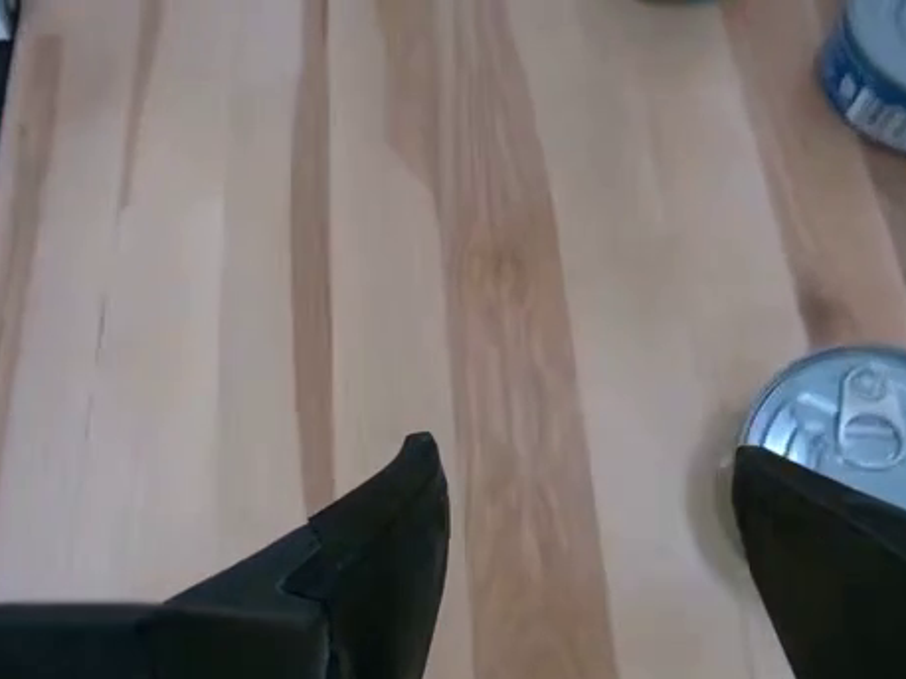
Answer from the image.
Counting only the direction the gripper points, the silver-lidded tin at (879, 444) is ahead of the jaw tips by eight centimetres.
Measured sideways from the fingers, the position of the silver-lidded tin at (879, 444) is ten centimetres right.
